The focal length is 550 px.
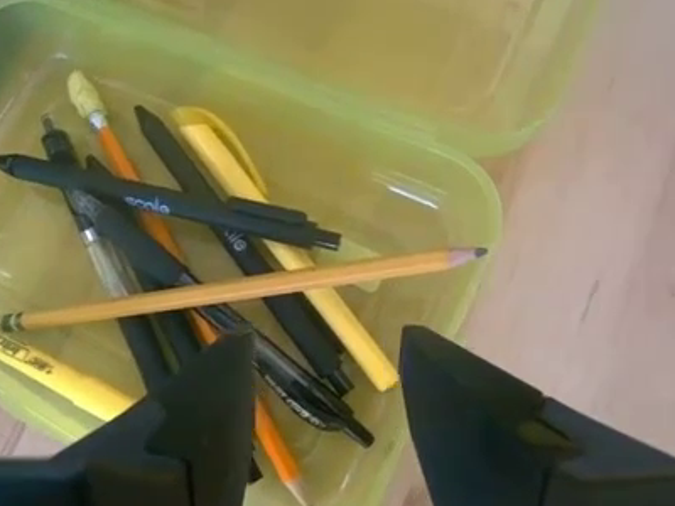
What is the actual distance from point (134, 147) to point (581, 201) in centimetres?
17.6

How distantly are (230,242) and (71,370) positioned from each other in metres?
0.07

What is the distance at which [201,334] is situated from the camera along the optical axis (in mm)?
193

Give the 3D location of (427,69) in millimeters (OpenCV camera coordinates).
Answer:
(36, -75, 234)

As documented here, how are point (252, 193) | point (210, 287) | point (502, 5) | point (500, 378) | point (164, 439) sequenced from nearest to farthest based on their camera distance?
point (164, 439) → point (500, 378) → point (210, 287) → point (252, 193) → point (502, 5)

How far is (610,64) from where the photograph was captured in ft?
0.76

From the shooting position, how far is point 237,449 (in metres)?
0.09

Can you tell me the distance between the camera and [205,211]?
0.20 meters

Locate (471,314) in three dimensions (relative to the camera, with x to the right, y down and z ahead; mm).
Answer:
(48, 22, 204)

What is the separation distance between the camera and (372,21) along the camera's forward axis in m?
0.24

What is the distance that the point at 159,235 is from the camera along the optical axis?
20.3 centimetres

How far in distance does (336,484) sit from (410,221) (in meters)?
0.10

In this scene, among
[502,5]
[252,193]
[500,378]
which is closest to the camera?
[500,378]

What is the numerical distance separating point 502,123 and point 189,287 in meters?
0.14

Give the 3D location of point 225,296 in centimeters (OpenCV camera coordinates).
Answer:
(-3.8, 1.5, 18.2)

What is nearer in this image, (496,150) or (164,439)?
(164,439)

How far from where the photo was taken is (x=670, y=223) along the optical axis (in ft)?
0.69

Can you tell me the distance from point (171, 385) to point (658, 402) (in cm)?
17.7

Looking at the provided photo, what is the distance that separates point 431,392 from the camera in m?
0.09

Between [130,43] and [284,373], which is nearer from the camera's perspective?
[284,373]

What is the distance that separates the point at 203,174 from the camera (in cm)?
21.6

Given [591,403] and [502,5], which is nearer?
[591,403]
